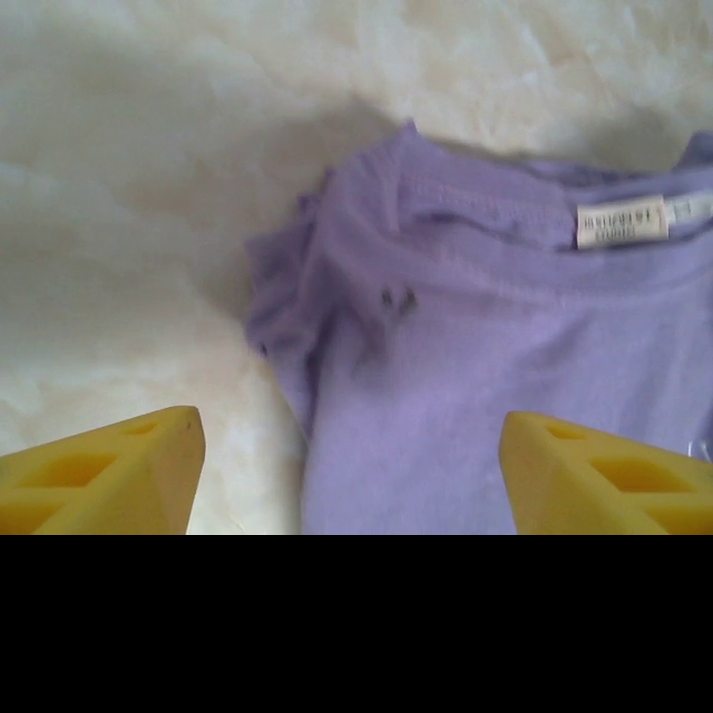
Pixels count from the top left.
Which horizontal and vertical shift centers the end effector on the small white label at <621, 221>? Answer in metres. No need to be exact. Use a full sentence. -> To line the gripper up with the small white label at <621, 221>, it should move 0.11 metres right and 0.01 metres up.
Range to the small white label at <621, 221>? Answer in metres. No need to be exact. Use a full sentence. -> Looking through the camera, the small white label at <621, 221> is about 0.18 metres away.
